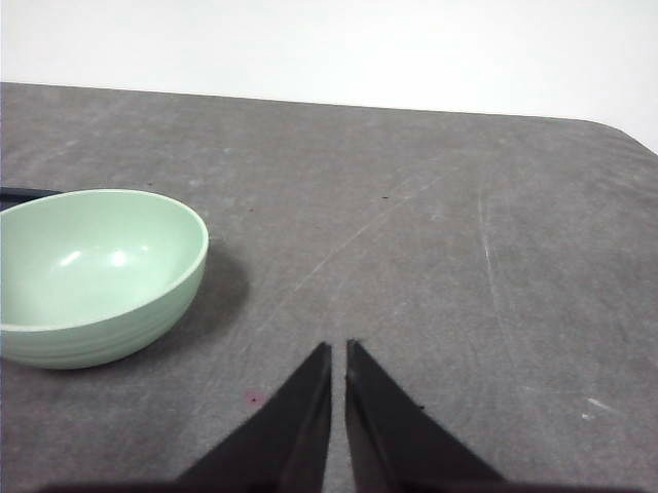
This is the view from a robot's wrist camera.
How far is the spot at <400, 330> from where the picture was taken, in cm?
around 30.6 cm
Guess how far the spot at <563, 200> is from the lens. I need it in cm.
around 48.2 cm
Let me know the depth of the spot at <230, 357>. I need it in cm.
around 27.6 cm
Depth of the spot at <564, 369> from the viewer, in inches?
around 11.3 in
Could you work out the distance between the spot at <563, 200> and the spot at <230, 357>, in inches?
around 14.9 in
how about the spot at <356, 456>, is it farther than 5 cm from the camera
yep
